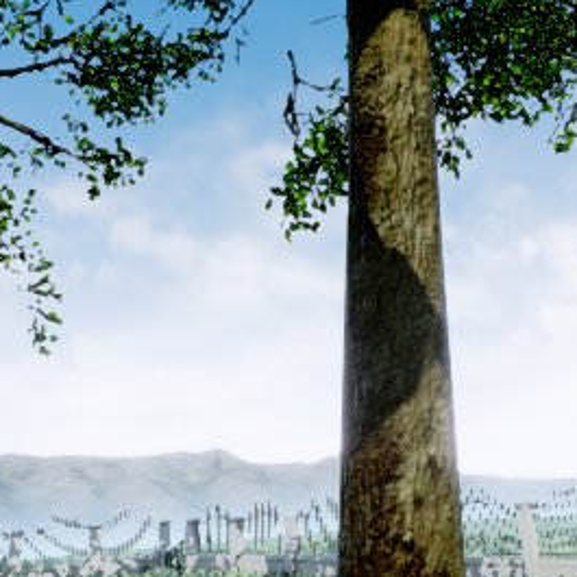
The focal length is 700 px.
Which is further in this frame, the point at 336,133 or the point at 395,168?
the point at 336,133

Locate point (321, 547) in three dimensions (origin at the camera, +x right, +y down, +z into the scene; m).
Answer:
(2.04, 13.59, 40.12)

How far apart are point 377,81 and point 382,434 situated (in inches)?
106

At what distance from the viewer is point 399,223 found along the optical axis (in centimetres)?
509

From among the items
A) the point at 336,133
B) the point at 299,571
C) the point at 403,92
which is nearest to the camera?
the point at 403,92

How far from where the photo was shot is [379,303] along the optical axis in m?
5.05

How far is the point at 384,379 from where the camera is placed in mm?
4922

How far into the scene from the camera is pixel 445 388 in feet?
16.6

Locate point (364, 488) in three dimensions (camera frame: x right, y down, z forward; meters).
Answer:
(0.54, 1.28, 4.85)

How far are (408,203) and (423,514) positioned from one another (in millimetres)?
2130

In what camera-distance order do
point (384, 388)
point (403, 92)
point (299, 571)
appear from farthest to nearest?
point (299, 571) > point (403, 92) > point (384, 388)

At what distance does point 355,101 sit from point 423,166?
0.78m

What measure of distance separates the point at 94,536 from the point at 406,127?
96.4 ft

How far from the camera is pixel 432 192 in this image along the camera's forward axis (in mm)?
5288

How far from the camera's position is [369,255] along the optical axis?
5156 millimetres

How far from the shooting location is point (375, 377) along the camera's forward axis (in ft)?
16.3

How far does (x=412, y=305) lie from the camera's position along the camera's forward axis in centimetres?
500

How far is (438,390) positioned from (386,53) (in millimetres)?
2663

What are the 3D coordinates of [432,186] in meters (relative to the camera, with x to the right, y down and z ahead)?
(1.15, -0.83, 5.31)

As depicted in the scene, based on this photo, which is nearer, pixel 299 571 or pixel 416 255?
pixel 416 255

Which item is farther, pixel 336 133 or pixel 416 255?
pixel 336 133

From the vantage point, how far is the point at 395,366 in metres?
4.90

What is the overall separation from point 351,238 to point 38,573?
27153 mm
